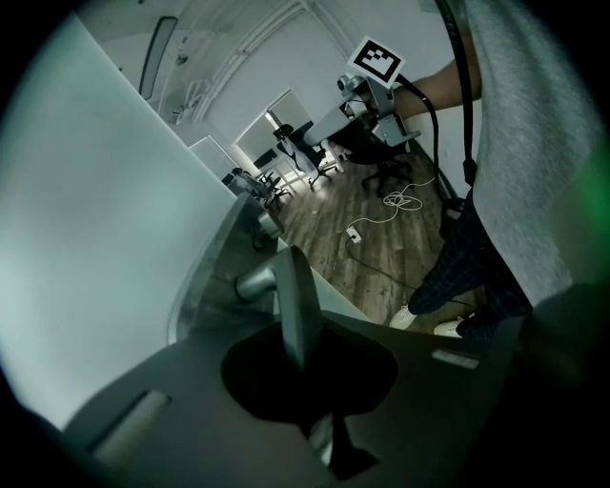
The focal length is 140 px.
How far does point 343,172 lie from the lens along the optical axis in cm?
221.4

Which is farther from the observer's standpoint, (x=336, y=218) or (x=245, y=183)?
(x=245, y=183)

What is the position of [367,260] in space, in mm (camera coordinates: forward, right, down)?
(1083, 498, 162)

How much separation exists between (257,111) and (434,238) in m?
3.463

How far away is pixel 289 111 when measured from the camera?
2.188m

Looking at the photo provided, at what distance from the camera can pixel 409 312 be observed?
640 millimetres

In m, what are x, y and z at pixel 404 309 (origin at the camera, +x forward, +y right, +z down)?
(0.677, 0.569, 0.394)

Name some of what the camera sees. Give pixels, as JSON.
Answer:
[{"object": "door handle", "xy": [294, 291]}, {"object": "short round post", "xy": [249, 283]}, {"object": "frosted glass door", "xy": [106, 237]}]

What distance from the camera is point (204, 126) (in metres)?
2.348

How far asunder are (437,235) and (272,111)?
10.810 feet

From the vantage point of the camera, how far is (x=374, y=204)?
139.5cm

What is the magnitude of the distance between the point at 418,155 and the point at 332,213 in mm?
1434

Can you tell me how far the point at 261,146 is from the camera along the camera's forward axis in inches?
113.47

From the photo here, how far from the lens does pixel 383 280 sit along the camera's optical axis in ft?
3.020

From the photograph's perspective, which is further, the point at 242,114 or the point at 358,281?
the point at 242,114

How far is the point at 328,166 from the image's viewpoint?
235.1cm

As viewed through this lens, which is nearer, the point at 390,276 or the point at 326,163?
the point at 390,276

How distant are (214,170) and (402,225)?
3.506m
